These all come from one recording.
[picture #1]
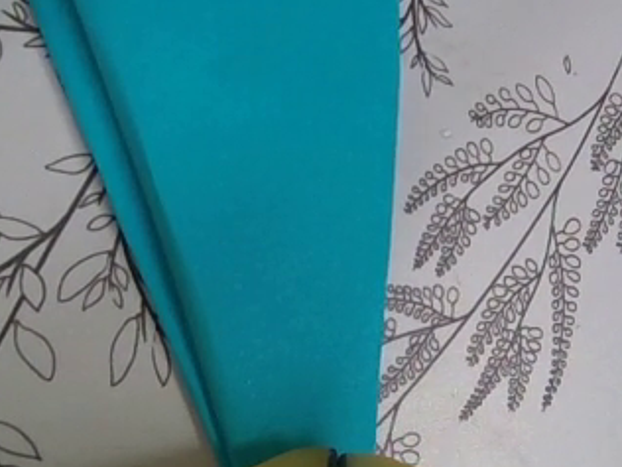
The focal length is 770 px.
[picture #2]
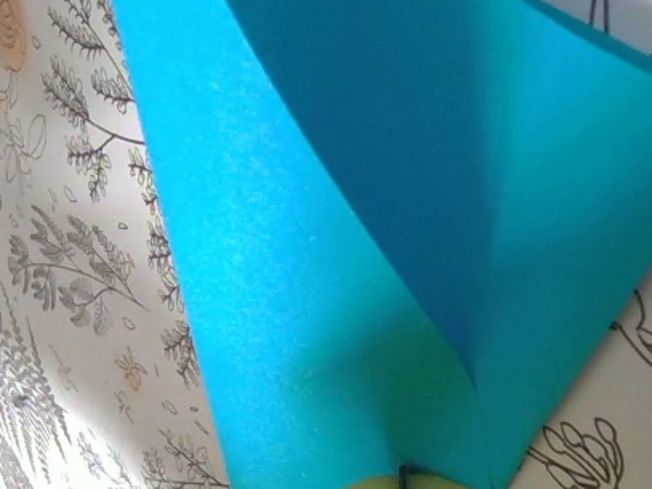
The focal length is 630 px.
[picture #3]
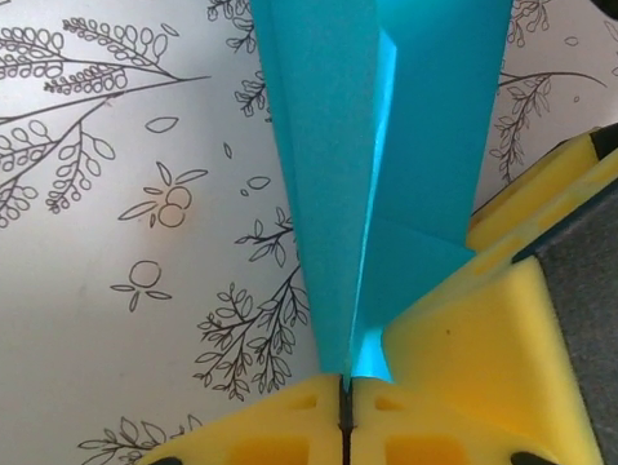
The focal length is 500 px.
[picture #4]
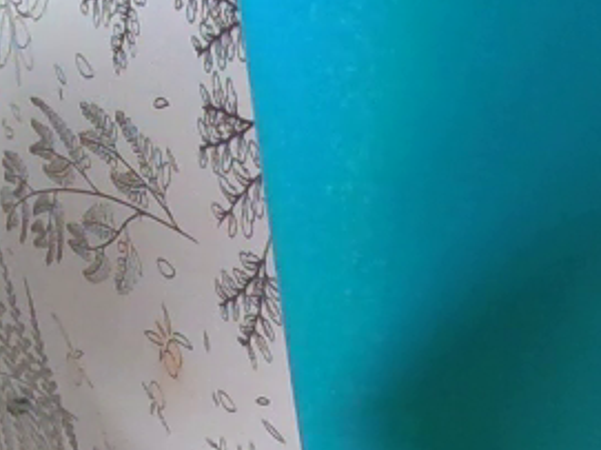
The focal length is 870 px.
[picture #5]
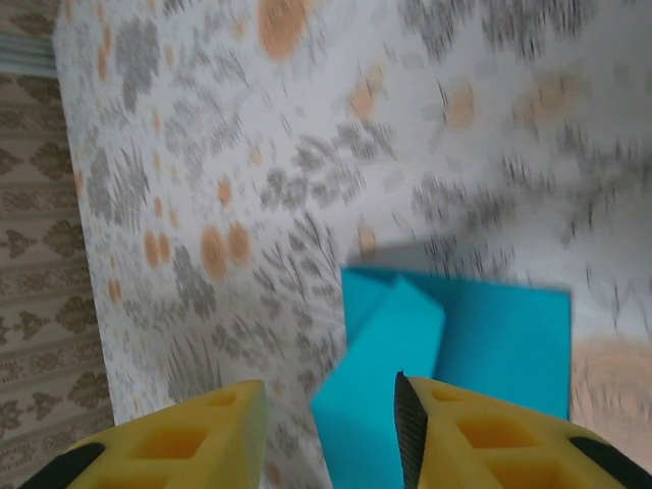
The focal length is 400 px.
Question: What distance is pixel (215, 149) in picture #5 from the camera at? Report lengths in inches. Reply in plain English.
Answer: Seen from the camera, pixel (215, 149) in picture #5 lies at a depth of 11 inches.

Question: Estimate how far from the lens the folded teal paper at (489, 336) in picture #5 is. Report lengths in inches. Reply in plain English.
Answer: The picture puts the folded teal paper at (489, 336) in picture #5 at a depth of 6 inches.

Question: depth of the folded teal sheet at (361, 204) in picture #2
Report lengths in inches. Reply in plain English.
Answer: The folded teal sheet at (361, 204) in picture #2 is at a depth of 3 inches.

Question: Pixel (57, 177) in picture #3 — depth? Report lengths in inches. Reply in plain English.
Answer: The camera depth at pixel (57, 177) in picture #3 is 4 inches.

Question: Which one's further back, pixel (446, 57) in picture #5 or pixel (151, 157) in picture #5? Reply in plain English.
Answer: Seen from the camera, of pixel (446, 57) in picture #5 and pixel (151, 157) in picture #5 the further one is pixel (151, 157) in picture #5.

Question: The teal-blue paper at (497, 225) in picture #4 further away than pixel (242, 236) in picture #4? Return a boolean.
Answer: False

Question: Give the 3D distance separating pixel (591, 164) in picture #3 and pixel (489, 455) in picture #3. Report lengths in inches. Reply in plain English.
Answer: The estimated distance from pixel (489, 455) in picture #3 to pixel (591, 164) in picture #3 is 3 inches.

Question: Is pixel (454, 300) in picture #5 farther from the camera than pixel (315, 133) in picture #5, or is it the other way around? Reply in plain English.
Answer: Of pixel (454, 300) in picture #5 and pixel (315, 133) in picture #5, the camera is farther from pixel (315, 133) in picture #5.

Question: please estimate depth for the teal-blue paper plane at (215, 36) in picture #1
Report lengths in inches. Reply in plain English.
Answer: The camera is separated from the teal-blue paper plane at (215, 36) in picture #1 by 4 inches.

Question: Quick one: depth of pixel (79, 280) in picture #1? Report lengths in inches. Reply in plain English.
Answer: The camera is separated from pixel (79, 280) in picture #1 by 4 inches.

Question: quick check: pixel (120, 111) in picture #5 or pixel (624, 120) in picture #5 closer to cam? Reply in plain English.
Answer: Comparing pixel (120, 111) in picture #5 and pixel (624, 120) in picture #5, the smaller distance from the camera belongs to pixel (624, 120) in picture #5.

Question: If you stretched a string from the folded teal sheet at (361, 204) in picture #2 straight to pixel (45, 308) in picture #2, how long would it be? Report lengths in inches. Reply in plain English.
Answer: The segment joining the folded teal sheet at (361, 204) in picture #2 and pixel (45, 308) in picture #2 has a length of 7 inches.

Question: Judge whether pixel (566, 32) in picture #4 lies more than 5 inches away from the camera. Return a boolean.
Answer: False

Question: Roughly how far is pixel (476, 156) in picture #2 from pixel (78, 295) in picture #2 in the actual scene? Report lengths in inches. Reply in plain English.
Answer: Pixel (78, 295) in picture #2 lies at a distance from pixel (476, 156) in picture #2 of about 6 inches.

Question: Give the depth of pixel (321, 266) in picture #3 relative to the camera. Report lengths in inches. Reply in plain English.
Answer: Along the camera's viewing axis, pixel (321, 266) in picture #3 is 4 inches out.

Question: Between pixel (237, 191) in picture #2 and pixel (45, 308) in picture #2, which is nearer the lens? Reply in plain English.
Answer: Of the two, pixel (45, 308) in picture #2 and pixel (237, 191) in picture #2, the one nearest the camera is pixel (237, 191) in picture #2.

